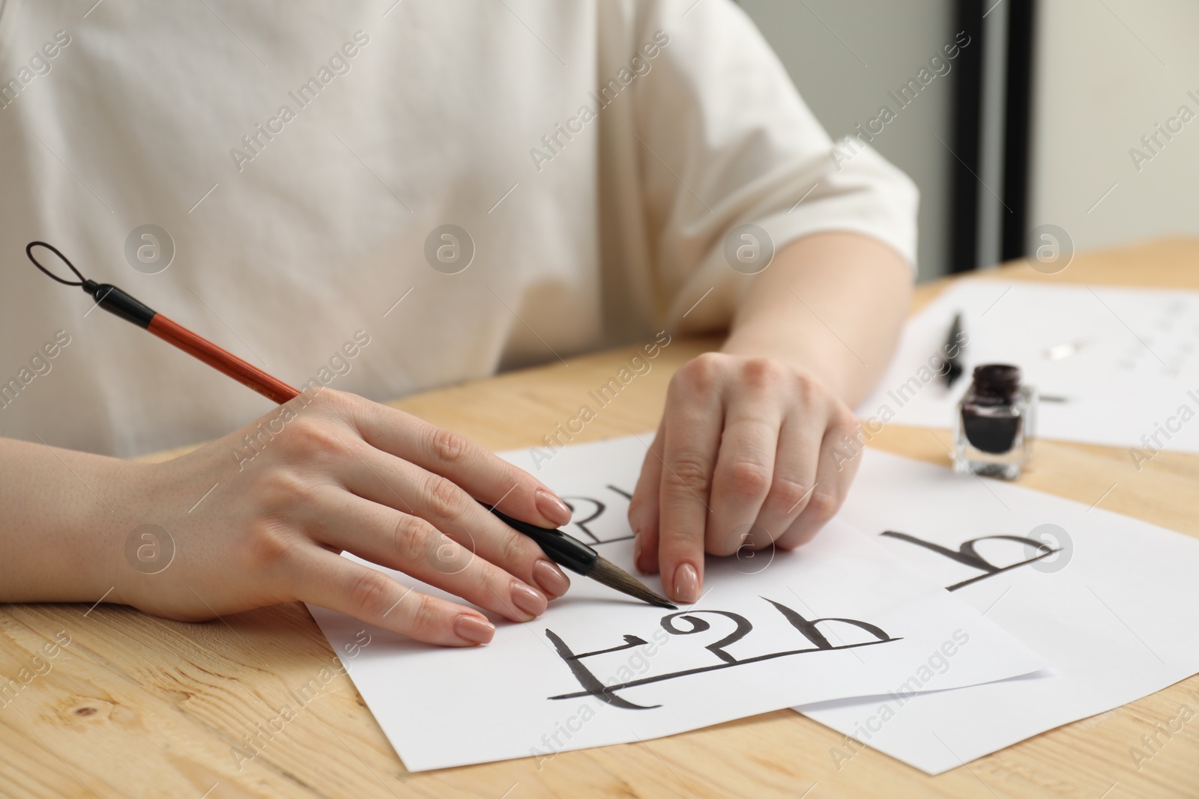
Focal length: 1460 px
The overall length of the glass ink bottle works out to 0.051 m.
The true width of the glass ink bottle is 0.035 m.
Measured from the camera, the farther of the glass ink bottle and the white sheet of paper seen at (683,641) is the glass ink bottle.
